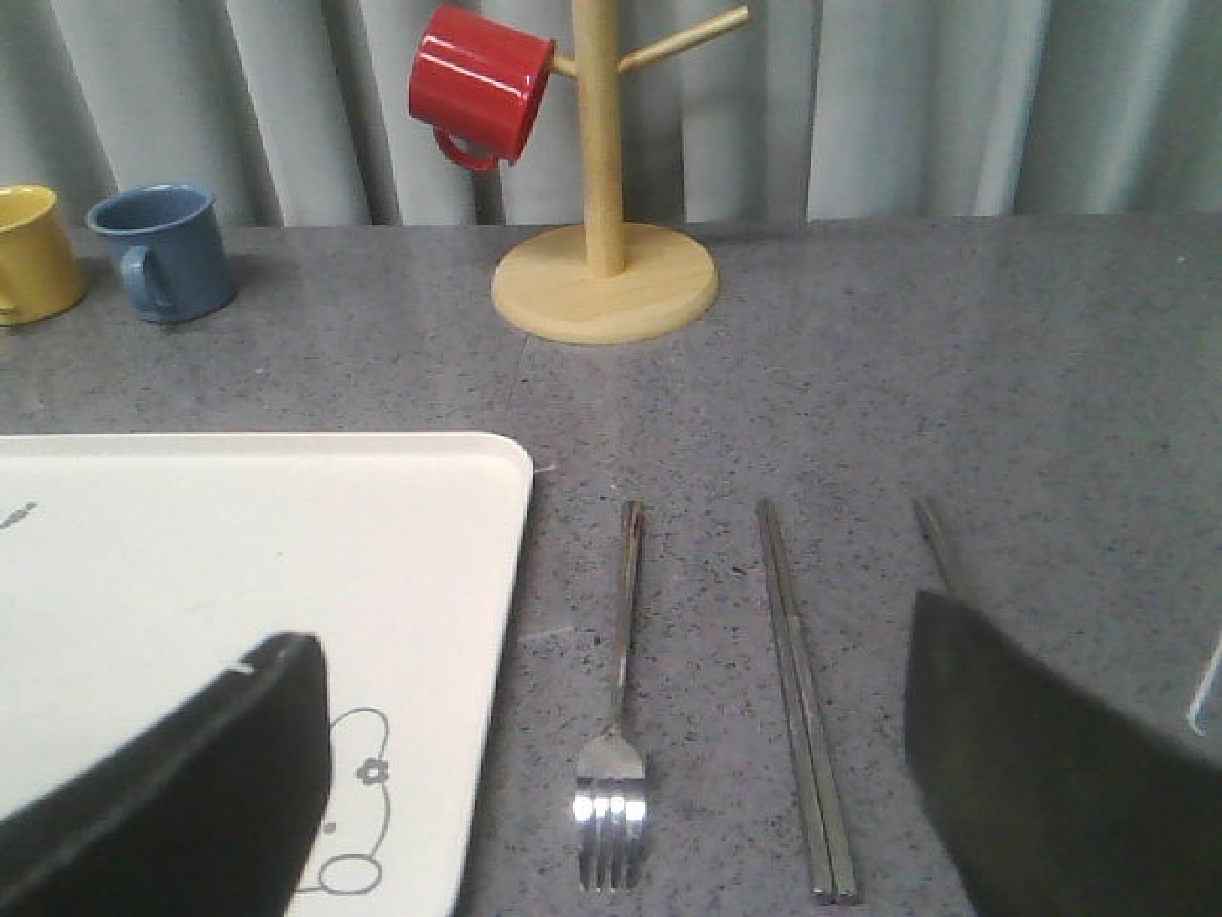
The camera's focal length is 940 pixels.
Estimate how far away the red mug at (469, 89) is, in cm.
50.6
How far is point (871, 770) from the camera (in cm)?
33.2
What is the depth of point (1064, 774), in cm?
8.2
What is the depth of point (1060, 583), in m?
0.397
